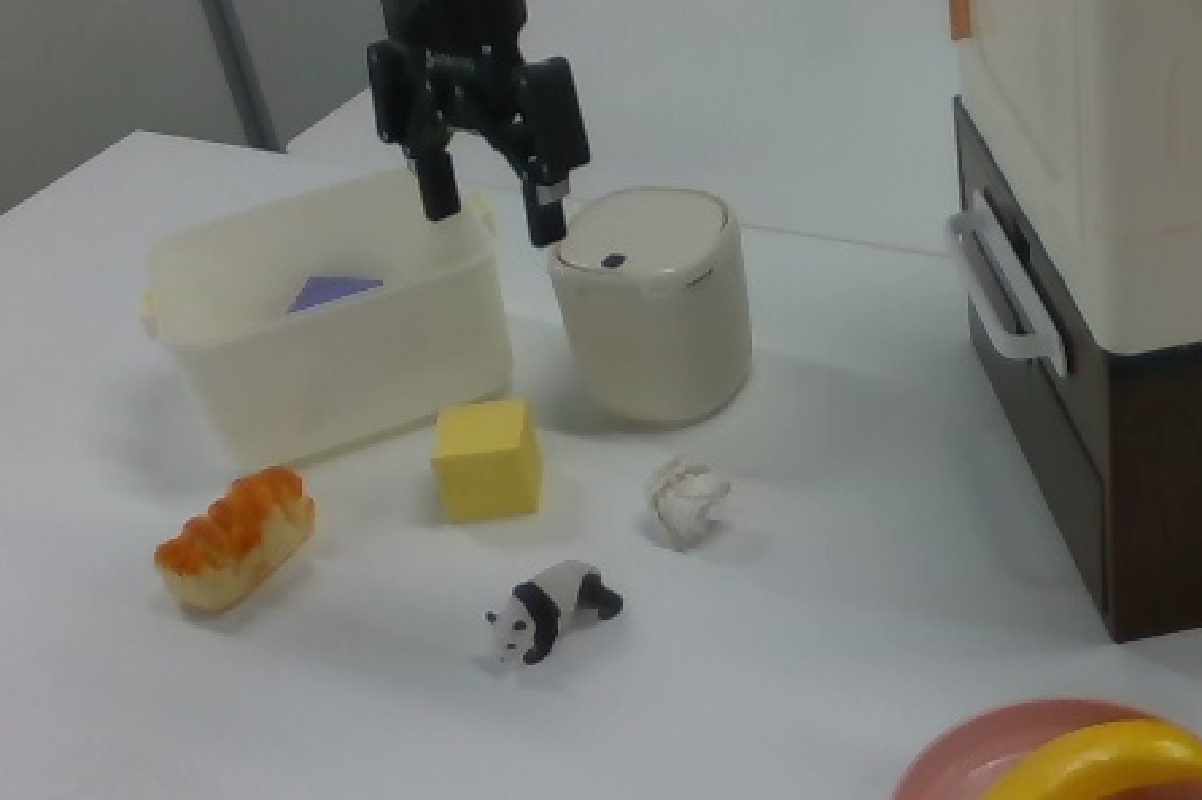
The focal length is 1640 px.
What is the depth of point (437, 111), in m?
0.902
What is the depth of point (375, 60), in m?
0.918
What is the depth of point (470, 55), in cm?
86.5
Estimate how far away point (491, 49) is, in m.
0.855
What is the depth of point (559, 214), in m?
0.885
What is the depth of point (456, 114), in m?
0.891
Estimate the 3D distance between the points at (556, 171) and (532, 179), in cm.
2.0
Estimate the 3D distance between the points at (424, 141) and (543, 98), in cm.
11.3
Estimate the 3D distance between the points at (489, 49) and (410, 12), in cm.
4.4
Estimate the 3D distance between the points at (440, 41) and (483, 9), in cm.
2.8
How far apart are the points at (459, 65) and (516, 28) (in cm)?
3.8
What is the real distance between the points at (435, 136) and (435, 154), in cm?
1.1
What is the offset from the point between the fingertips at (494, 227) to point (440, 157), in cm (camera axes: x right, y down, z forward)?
-3.4, -4.1, 1.6
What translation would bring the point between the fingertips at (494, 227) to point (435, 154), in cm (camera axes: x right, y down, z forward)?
-3.6, -4.3, 1.4
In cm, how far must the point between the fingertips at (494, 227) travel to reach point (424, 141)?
6.2
